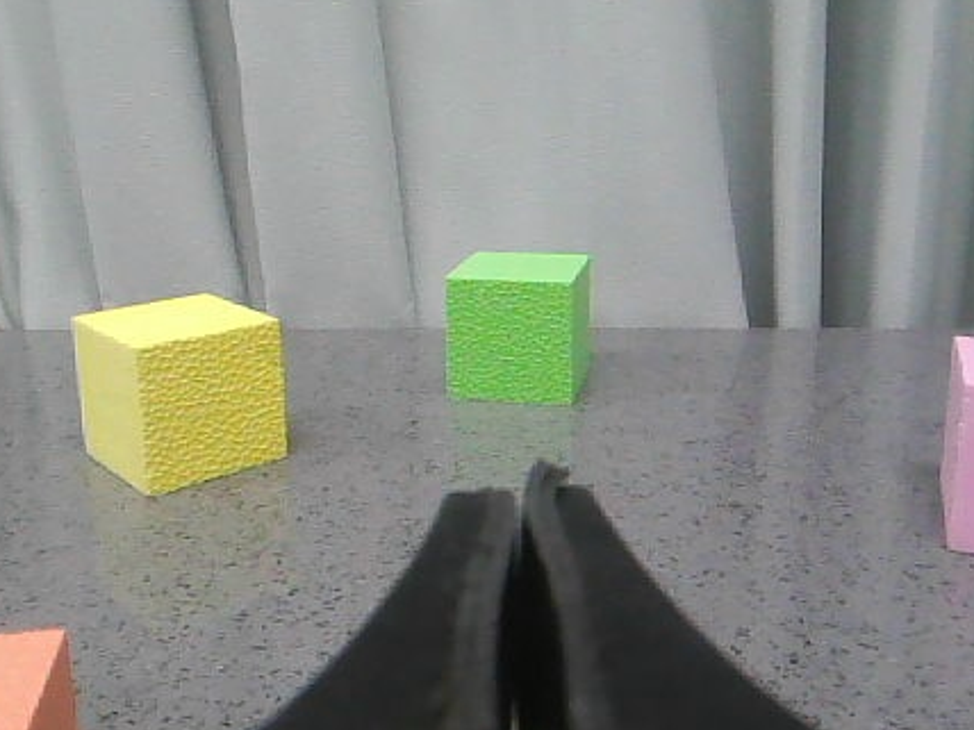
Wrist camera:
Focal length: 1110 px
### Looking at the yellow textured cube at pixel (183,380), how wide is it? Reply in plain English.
That'd be about 8.4 cm.

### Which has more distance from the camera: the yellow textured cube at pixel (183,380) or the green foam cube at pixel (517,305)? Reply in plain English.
the green foam cube

